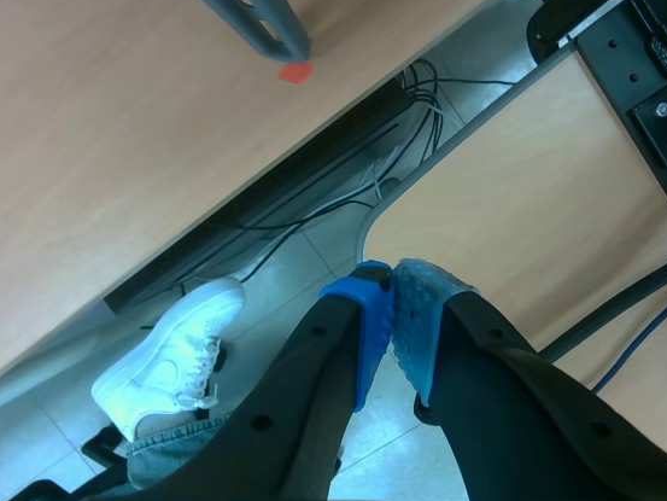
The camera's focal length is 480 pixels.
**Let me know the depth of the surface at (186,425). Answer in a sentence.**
The surface at (186,425) has a depth from the camera of 68.2 cm.

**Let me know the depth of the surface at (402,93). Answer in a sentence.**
The surface at (402,93) has a depth from the camera of 55.8 cm.

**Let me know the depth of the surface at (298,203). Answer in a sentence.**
The surface at (298,203) has a depth from the camera of 70.4 cm.

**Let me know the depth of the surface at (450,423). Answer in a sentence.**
The surface at (450,423) has a depth from the camera of 10.0 cm.

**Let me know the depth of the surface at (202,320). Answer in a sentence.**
The surface at (202,320) has a depth from the camera of 69.6 cm.

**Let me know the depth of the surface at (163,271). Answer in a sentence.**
The surface at (163,271) has a depth from the camera of 64.5 cm.

